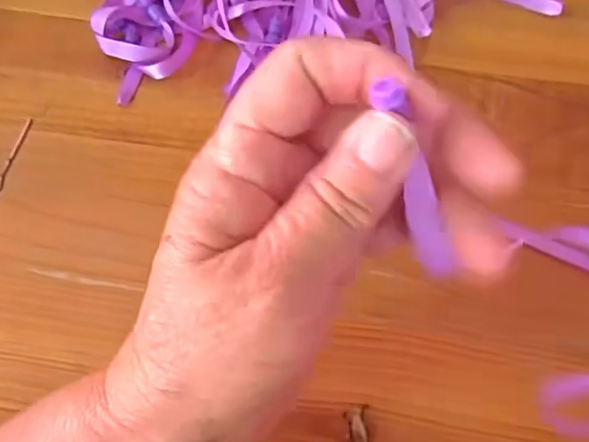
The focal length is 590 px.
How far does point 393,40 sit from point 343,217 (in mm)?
230

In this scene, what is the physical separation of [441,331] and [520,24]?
7.97 inches

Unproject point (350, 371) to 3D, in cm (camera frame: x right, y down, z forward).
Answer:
(2.8, 7.5, 29.3)

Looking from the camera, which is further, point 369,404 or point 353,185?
point 369,404

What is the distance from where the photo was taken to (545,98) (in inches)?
13.97

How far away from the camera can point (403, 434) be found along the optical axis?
0.292 metres

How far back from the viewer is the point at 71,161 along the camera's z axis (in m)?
0.332

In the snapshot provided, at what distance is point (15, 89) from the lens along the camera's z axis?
0.345 meters

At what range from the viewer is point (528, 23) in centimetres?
37.1

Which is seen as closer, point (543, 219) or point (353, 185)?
point (353, 185)

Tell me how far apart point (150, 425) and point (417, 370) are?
0.171m

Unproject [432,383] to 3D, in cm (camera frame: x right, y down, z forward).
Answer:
(6.9, 8.2, 29.9)

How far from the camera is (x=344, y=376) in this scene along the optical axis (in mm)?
292

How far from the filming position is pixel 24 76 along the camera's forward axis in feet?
1.142

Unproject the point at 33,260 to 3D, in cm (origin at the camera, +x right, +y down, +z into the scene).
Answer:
(-14.3, 2.1, 31.5)

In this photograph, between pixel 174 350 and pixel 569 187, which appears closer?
pixel 174 350

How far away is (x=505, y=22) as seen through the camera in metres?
0.371

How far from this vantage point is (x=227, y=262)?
0.483 ft

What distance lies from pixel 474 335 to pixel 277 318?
0.189m

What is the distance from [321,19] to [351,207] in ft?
0.744

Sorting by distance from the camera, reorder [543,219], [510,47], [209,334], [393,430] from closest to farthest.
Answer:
[209,334] < [393,430] < [543,219] < [510,47]

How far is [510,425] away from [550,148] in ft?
0.513

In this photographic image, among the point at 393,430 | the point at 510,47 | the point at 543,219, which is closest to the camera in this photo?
the point at 393,430
